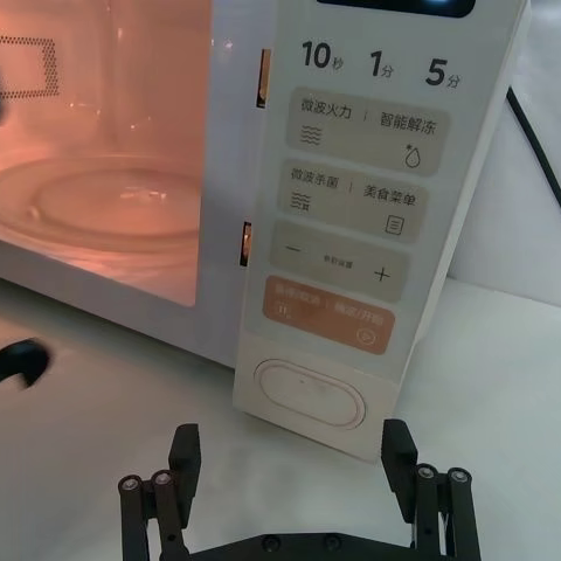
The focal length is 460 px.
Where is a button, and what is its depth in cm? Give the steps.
Pixel: (311, 394)
Edge pixels: (256, 374), (363, 414)
Span in pixels = √((363 - 256)² + (414 - 374)²) = 114 px
Physical span ≈ 5.6 cm
Distance from the camera = focal length × physical span / span in pixels = 460 × 5.6 / 114 = 22.6 cm
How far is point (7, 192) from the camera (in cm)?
40.4
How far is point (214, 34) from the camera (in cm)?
17.6
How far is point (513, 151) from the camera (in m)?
0.412
